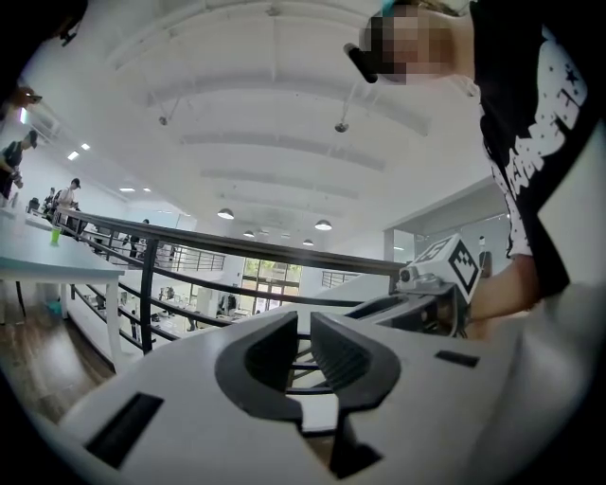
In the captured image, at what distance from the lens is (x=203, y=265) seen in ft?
19.84

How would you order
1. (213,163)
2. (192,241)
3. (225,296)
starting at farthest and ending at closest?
(225,296), (213,163), (192,241)

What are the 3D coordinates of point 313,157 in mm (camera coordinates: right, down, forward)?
(310, -2288, 3453)

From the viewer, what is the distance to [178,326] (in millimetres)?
4428

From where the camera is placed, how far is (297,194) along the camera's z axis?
514.8 centimetres

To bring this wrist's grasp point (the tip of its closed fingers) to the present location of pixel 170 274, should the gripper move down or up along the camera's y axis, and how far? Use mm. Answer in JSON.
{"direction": "down", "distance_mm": 107}

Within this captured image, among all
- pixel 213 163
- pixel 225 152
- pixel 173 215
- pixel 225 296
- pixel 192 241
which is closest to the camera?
pixel 192 241

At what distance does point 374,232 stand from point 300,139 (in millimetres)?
3298

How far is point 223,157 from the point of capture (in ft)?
11.88

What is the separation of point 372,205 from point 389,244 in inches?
51.27

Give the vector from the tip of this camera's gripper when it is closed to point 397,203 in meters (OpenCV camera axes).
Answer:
(2.175, -0.995, 2.772)

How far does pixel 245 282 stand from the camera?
797.7 centimetres

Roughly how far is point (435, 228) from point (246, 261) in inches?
351.34

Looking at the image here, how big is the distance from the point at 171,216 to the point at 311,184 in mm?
6032

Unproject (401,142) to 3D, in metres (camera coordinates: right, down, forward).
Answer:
(2.187, -2.231, 2.379)

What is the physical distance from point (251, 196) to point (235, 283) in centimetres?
522.7

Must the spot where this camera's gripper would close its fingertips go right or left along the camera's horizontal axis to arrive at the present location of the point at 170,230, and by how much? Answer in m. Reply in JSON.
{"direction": "left", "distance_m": 0.695}

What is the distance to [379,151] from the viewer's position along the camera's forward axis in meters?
2.84

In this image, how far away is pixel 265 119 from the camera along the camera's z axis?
248.1cm

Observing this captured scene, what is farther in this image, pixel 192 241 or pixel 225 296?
pixel 225 296

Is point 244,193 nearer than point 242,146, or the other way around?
point 242,146

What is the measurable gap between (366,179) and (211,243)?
4.55m

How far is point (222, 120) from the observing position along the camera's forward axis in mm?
2440

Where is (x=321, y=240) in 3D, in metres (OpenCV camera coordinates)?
(1.045, -0.213, 7.701)

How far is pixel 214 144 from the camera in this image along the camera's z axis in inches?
120.96

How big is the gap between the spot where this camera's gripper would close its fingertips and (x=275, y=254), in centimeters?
53.8
